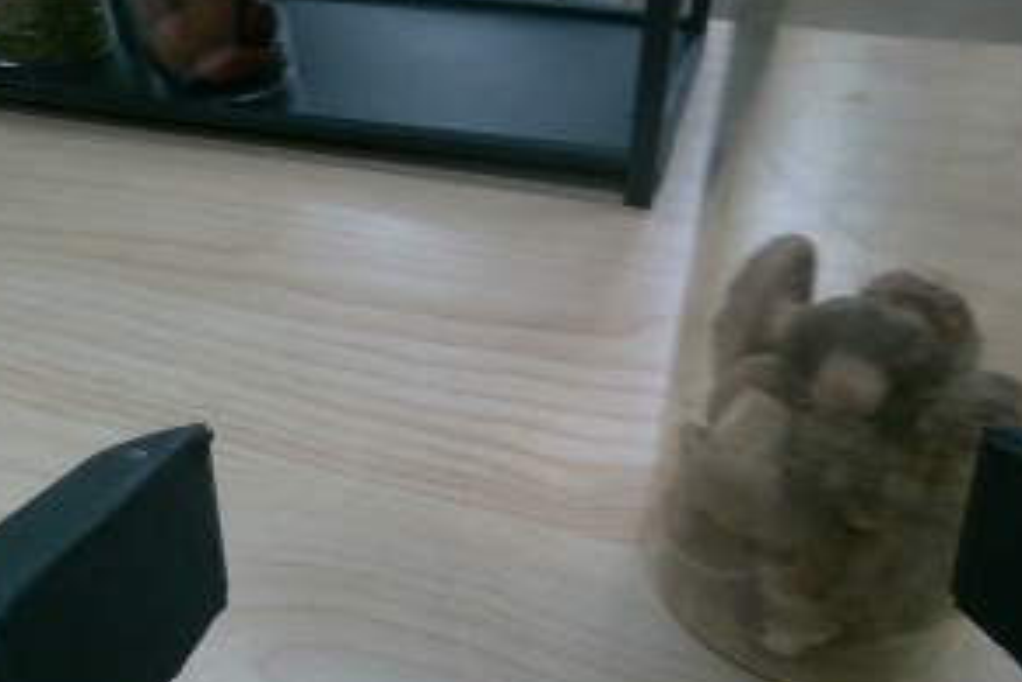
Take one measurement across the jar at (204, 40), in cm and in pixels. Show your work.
Real size ≈ 6.0 cm
Opposite edges: (134, 40), (281, 40)
Size in the image = 281 − 134 = 147 px
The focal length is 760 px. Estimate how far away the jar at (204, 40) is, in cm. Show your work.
Depth = focal length × real size / size in the image = 760 × 6.0 / 147 = 31.0 cm
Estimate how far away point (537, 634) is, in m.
0.142
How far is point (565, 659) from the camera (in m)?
0.138
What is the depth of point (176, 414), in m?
0.186
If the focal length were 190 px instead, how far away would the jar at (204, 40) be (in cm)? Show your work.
Depth = focal length × real size / size in the image = 190 × 6.0 / 147 = 7.8 cm
